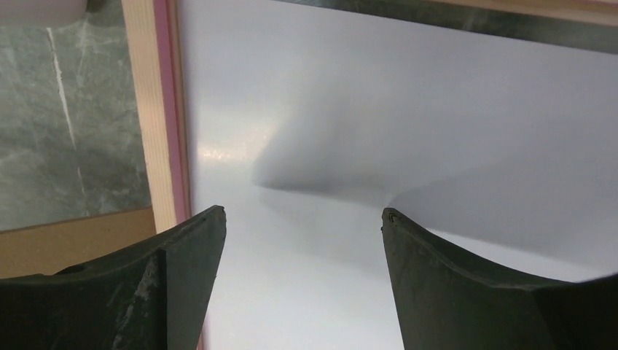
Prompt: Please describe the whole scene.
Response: The camera looks down on a smooth white panel or sheet with light-coloured strips along its left side and top. Two dark gripper fingers reach in from the bottom corners, and soft shadows fall across the white area. To the left are a greenish-grey surface, a flat brown area and part of a pale object in the top corner.

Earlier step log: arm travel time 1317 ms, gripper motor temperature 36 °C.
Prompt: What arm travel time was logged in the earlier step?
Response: 1317 ms

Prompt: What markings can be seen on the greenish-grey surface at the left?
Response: It has pale, uneven streaks and smudges.

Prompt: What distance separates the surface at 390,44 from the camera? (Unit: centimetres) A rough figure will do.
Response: 12

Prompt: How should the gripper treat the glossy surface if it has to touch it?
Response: Touch it lightly and avoid dragging the fingertips, so the shiny finish doesn't get scratched.

